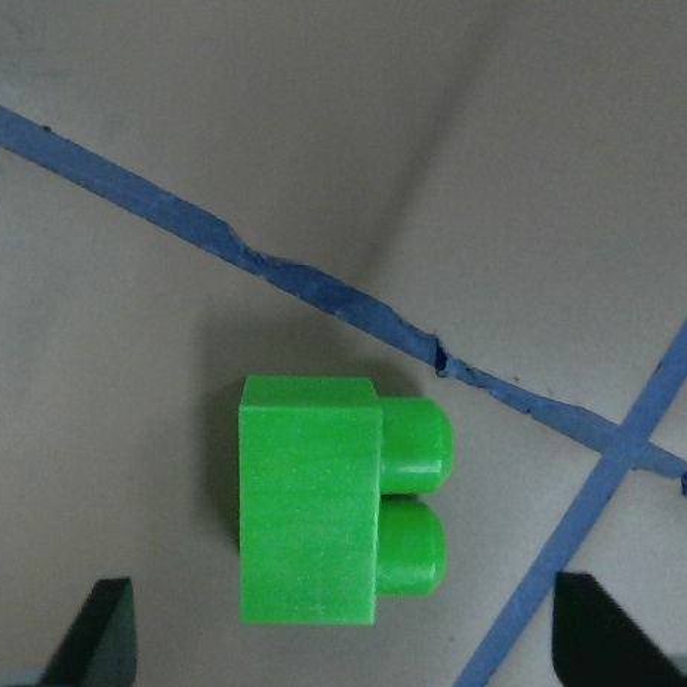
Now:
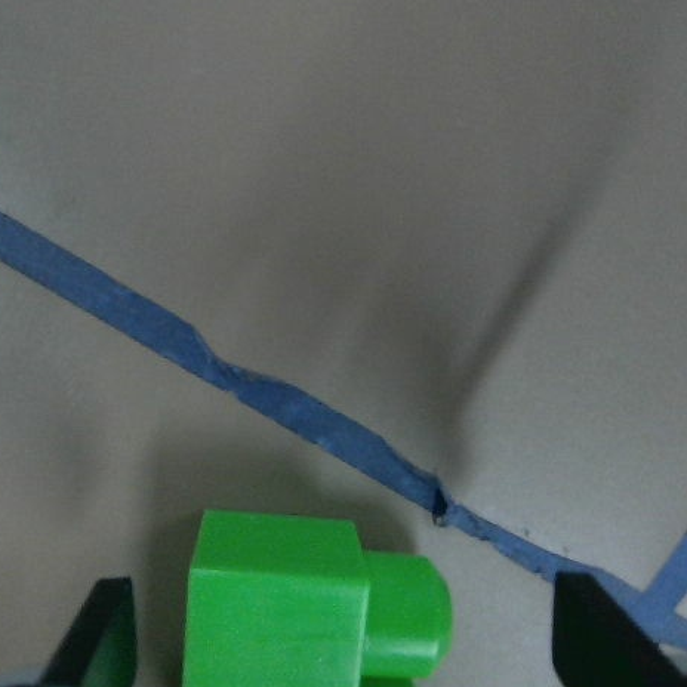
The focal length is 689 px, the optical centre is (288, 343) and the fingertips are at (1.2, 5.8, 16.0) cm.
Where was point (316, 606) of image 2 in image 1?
[341, 432]
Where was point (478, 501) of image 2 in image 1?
[474, 354]
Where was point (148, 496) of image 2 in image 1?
[200, 367]
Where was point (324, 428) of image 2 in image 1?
[341, 301]
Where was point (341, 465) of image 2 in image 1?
[356, 332]
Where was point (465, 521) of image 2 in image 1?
[463, 373]
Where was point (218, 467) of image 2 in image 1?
[255, 339]
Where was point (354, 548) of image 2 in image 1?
[370, 393]
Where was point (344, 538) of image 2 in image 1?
[362, 387]
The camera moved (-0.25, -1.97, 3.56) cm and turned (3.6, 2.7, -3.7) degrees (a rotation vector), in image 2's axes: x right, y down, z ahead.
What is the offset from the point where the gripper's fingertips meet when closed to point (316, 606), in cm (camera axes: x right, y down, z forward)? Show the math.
Same point in image 1: (341, 432)
Lens distortion: small
With the camera's turn undone = (341, 432) rotated by (-3.6, -2.7, 3.7) degrees = (302, 478)
Parallax in y = 478 - 606 = -128 px
Pixels from centre = 478 - 343 = 135 px
Depth = (focal length * move down - pixels from centre * move ahead) / parallax = (689 * (-1.97) - 135 * 3.56) / (-128) = (-1357.33 - 480.6) / (-128) = -1837.93 / (-128) = 14.4 cm
Right of the camera = (x - centre x) * depth / focal length = (316 - 288) * 14.4 / 689 = 0.6 cm
Down from the camera = (y - centre y) * depth / focal length = (606 - 343) * 14.4 / 689 = 5.5 cm
Offset = (right, down, depth) - fingertips = (0.6, 5.5, 14.4) - (1.2, 5.8, 16.0) = (-0.6, -0.3, -1.6) cm
Between the fingers? yes
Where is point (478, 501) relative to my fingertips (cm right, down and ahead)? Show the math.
Same point in image 1: (474, 354)
Lens distortion: small
With the camera's turn undone = (474, 354) rotated by (-3.6, -2.7, 3.7) degrees = (438, 408)
Parallax in y = 408 - 501 = -93 px
Pixels from centre = 408 - 343 = 65 px
Depth = (focal length * move down - pixels from centre * move ahead) / parallax = (689 * (-1.97) - 65 * 3.56) / (-93) = (-1357.33 - 231.4) / (-93) = -1588.73 / (-93) = 17.1 cm
Right of the camera = (x - centre x) * depth / focal length = (478 - 288) * 17.1 / 689 = 4.7 cm
Down from the camera = (y - centre y) * depth / focal length = (501 - 343) * 17.1 / 689 = 3.9 cm
Offset = (right, down, depth) - fingertips = (4.7, 3.9, 17.1) - (1.2, 5.8, 16.0) = (3.5, -1.9, 1.1) cm
Between the fingers? maybe
